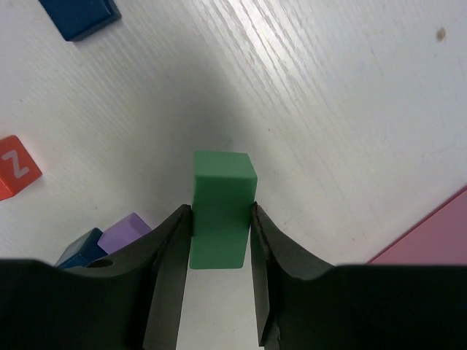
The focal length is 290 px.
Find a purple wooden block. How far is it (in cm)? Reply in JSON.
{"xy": [130, 229], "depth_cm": 19.3}
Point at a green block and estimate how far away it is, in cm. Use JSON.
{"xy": [226, 179], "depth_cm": 13.0}
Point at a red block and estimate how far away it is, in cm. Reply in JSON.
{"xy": [20, 171], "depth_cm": 16.8}
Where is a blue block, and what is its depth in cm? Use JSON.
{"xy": [76, 18], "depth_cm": 13.9}
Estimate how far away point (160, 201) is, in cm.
20.0
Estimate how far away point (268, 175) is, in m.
0.197
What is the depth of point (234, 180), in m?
0.131
